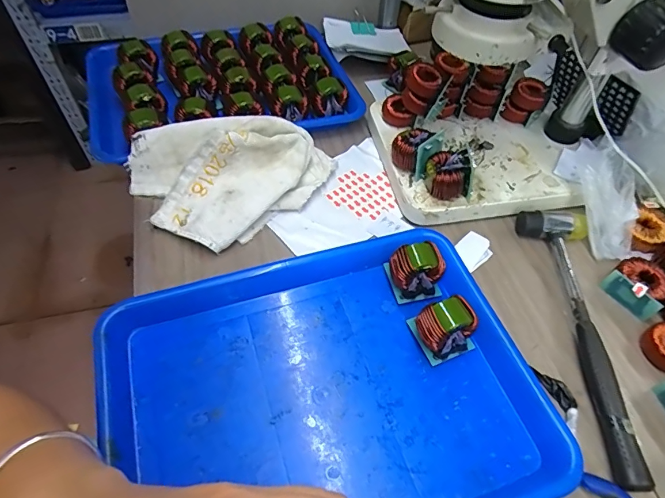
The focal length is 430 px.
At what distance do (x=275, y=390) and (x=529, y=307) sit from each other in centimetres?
25.7

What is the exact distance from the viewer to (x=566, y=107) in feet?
1.682

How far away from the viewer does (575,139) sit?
1.750 feet

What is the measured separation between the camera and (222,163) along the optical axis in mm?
459

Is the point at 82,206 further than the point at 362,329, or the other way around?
the point at 82,206

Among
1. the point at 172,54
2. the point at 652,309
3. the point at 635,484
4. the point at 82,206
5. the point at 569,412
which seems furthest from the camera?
the point at 82,206

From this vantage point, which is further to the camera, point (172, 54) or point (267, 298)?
point (172, 54)

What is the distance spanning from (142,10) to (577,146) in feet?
2.268

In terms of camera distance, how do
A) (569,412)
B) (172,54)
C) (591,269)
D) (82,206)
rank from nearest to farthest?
(569,412) < (591,269) < (172,54) < (82,206)

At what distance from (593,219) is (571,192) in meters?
0.045

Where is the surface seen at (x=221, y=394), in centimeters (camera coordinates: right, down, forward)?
(-9.1, 12.0, 35.1)

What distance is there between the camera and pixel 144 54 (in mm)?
571

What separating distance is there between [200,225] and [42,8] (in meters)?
1.246

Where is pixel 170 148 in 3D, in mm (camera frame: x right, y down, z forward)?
(-183, -113, 481)

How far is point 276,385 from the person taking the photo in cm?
35.9

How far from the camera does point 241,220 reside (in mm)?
439

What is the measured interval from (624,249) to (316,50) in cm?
45.8

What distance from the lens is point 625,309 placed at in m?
0.428

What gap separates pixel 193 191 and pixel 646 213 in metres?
0.493

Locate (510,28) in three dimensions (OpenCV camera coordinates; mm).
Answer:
(152, -189, 366)

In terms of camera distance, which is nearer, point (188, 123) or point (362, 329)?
point (362, 329)

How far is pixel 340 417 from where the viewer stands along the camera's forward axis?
0.347m

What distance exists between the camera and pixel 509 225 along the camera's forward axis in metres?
0.481
